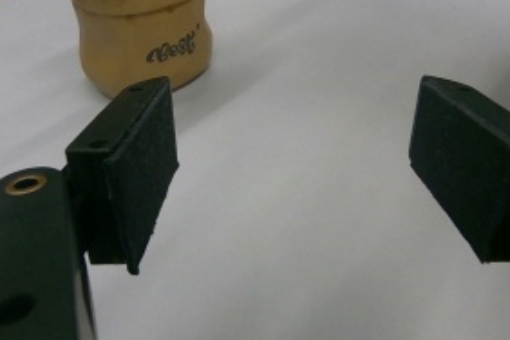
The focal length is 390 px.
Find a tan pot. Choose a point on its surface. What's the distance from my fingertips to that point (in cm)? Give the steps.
Where the fingertips would meet: pixel (285, 106), depth ≈ 10.8 cm
Tan pot: pixel (143, 28), depth ≈ 21.8 cm
Ahead = object depth - fingertip depth = 21.8 - 10.8 = 11.0 cm
Right of the fingertips ≈ -7.4 cm
Down from the fingertips ≈ -4.8 cm
Distance = √(ahead² + right² + down²) = √(11.0² + (-7.4)² + (-4.8)²) = 14.1 cm
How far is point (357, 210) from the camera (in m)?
0.193
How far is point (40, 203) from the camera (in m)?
0.067
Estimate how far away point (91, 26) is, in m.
0.220
